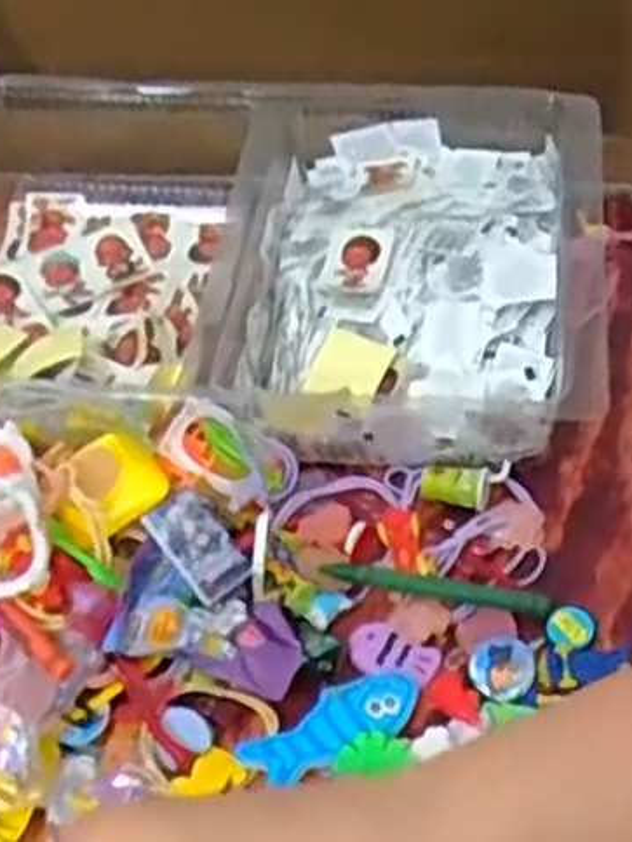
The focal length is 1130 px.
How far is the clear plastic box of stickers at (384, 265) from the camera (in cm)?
52.0
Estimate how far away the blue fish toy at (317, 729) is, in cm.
40.2
